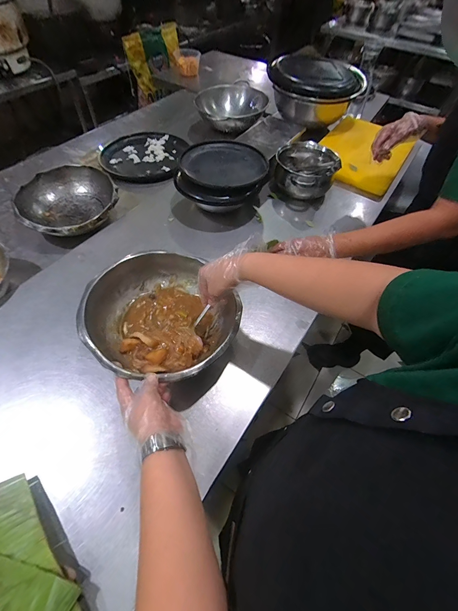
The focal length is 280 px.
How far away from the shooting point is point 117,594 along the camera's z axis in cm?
38.6

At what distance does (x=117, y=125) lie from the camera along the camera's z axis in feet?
4.504

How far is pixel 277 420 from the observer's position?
1.391 m

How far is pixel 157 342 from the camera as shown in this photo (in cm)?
54.9

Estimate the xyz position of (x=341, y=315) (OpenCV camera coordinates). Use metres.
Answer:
(0.162, 0.015, 0.406)

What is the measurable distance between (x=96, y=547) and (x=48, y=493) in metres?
0.111

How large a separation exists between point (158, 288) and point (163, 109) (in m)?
1.264

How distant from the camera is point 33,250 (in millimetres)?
831

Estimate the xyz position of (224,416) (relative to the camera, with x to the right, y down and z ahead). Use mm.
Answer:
(-8, 203, 515)

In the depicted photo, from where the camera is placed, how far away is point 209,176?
0.812m

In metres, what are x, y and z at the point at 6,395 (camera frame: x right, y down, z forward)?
(-0.413, 0.166, 0.522)

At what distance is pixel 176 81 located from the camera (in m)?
1.972

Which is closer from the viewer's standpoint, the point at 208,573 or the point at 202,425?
the point at 208,573

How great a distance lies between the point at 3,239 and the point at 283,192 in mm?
876

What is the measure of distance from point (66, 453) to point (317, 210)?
90.9 cm

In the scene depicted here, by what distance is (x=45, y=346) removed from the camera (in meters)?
0.577

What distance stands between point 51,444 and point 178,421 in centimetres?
25.6

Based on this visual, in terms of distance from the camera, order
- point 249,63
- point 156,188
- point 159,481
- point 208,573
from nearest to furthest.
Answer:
point 208,573
point 159,481
point 156,188
point 249,63

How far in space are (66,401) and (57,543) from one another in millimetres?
209

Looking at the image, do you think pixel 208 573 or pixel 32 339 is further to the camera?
pixel 32 339

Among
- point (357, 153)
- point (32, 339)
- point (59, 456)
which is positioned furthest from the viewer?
point (357, 153)

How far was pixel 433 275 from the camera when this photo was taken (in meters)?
0.317

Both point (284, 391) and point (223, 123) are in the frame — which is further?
point (284, 391)
